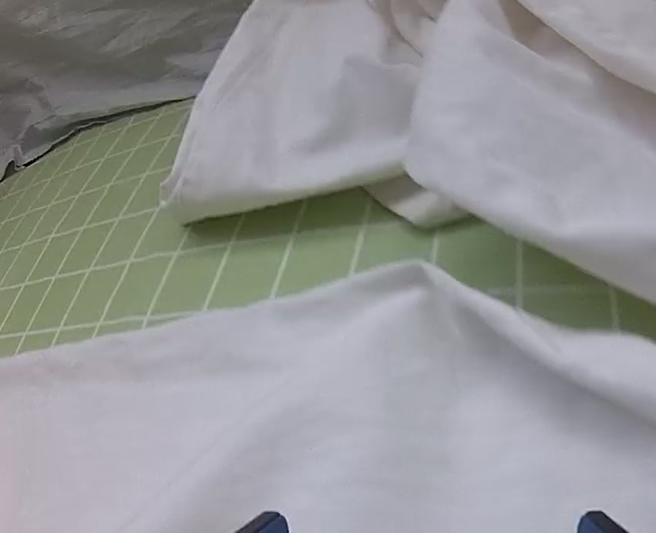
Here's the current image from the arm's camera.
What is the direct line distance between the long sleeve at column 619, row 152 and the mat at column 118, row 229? 0.316 meters
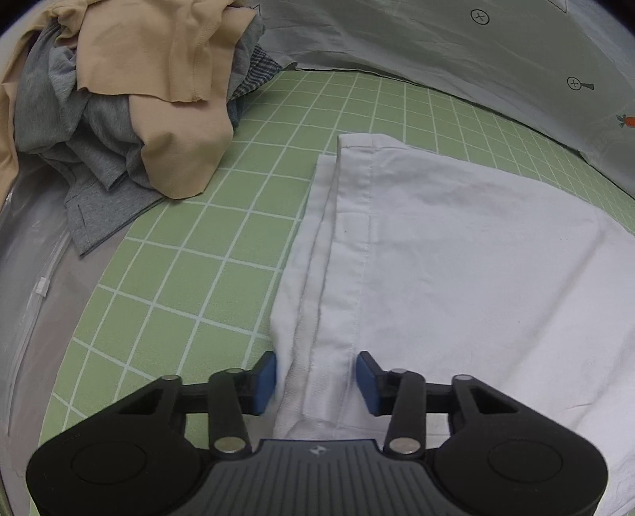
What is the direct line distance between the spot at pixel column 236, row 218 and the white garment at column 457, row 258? 0.168 meters
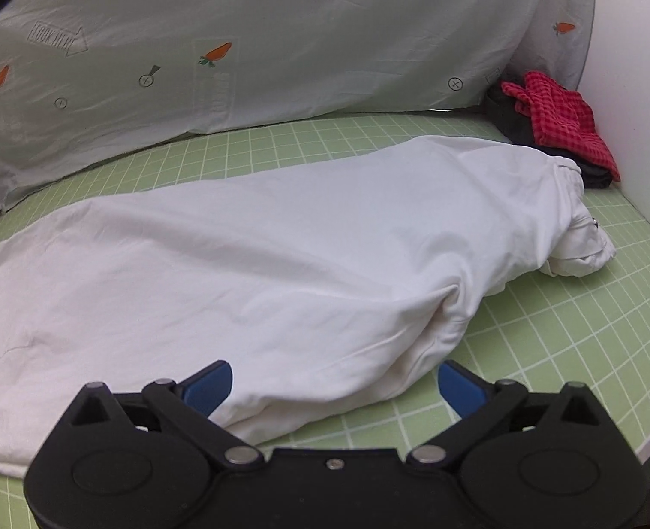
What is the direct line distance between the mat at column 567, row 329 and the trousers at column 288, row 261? 0.278 meters
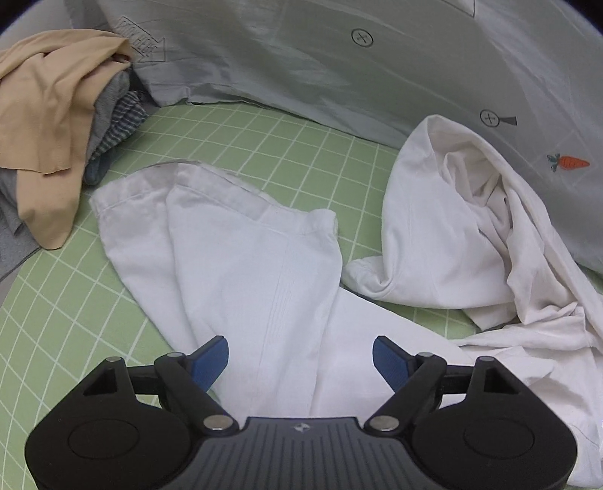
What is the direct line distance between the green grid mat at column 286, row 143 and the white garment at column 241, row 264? 0.206 meters
